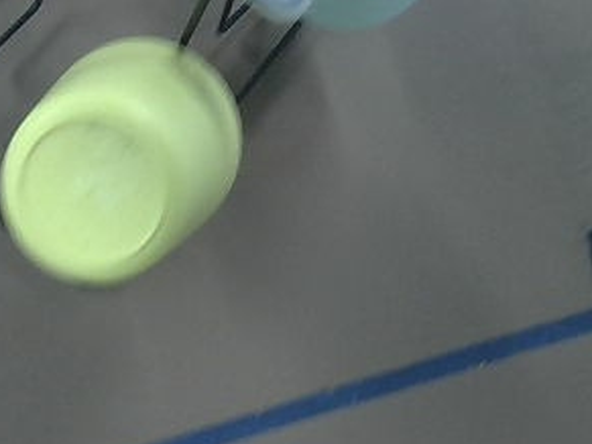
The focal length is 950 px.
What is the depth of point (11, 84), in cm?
44.3
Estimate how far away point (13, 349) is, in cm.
42.6
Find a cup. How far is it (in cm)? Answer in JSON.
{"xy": [123, 159], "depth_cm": 28.5}
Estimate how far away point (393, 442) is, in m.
0.42
